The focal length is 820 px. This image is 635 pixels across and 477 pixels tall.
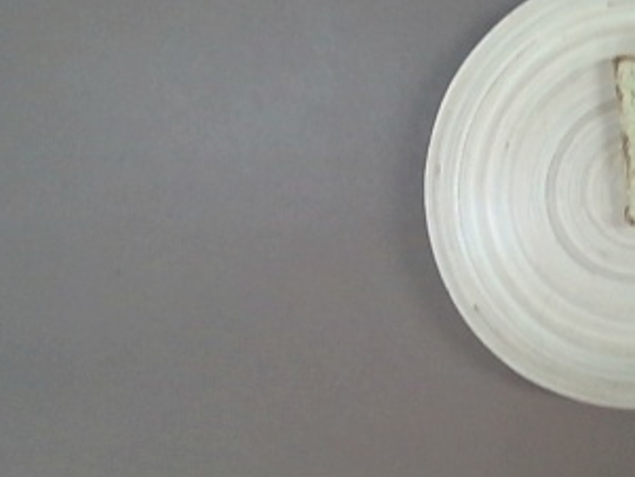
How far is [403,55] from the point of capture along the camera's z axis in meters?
0.612

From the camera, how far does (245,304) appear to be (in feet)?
2.173

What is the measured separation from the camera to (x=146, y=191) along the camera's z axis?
26.64 inches

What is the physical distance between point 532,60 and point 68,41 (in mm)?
363

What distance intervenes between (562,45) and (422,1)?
0.112 metres

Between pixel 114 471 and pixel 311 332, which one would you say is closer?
pixel 311 332

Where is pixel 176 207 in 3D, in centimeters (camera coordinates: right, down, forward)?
(-10.8, -2.3, 67.1)

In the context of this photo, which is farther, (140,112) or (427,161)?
(140,112)

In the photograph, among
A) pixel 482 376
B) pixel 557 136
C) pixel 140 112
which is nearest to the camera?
pixel 557 136

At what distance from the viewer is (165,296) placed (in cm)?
68.1

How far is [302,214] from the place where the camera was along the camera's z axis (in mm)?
643

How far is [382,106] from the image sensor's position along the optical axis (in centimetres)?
62.0

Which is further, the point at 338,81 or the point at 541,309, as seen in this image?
the point at 338,81

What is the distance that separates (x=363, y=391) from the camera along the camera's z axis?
25.25 inches

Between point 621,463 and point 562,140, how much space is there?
24.9 cm

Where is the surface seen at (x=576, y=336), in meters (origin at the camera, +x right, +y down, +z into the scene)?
(0.186, 0.070, 0.566)

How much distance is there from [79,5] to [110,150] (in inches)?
4.44

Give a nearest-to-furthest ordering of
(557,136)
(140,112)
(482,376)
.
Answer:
(557,136)
(482,376)
(140,112)

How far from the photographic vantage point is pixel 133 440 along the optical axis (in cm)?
70.0

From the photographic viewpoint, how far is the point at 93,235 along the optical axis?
27.30 inches

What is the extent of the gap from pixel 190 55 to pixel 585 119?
0.302 meters

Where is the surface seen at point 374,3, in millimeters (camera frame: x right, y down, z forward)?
(44, -172, 615)

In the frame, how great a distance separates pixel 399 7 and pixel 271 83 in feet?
0.369
